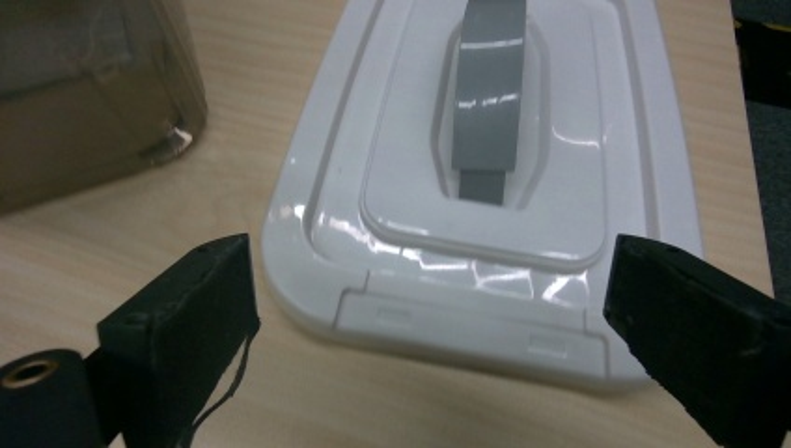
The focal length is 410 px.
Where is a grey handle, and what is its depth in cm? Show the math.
Location: (485, 92)
Opposite edges: (456, 98), (519, 103)
Size in the image = sqrt((519 - 456)**2 + (103 - 98)**2) = 63 px
Physical size ~ 2.4 cm
Distance = focal length * physical size / size in the image = 410 * 2.4 / 63 = 15.6 cm
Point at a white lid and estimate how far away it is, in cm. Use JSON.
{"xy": [485, 187], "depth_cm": 16.3}
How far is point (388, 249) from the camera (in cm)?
15.8
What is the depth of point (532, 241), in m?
0.154
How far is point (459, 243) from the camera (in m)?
0.153
